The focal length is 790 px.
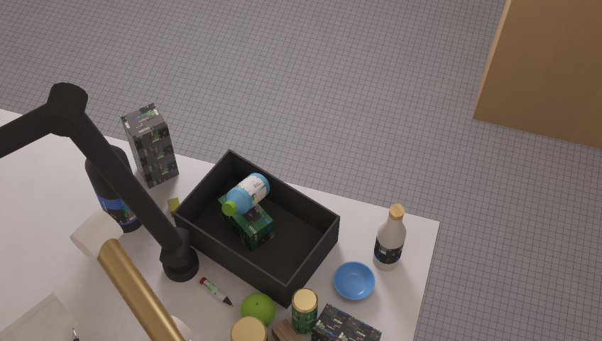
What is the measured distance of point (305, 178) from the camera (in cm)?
274.5

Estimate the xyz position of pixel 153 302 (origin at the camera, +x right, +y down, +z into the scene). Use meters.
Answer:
(-0.241, 0.216, 1.298)

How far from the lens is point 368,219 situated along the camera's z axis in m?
1.830

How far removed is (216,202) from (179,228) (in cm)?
19.1

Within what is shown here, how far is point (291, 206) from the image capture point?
1802mm

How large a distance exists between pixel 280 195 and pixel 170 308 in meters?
0.348

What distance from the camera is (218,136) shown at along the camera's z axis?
283.4cm

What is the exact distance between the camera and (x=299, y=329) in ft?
5.453

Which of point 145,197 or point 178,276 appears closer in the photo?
point 145,197

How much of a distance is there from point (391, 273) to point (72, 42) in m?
1.838

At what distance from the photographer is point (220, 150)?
280.4 centimetres

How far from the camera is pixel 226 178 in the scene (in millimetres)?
1848

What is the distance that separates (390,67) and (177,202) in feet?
4.651

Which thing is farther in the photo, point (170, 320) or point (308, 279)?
point (308, 279)

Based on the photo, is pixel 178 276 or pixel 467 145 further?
pixel 467 145

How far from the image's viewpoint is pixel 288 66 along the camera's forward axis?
300.2 cm

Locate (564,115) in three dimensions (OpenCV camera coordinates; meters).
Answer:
(0.902, -0.189, 2.716)
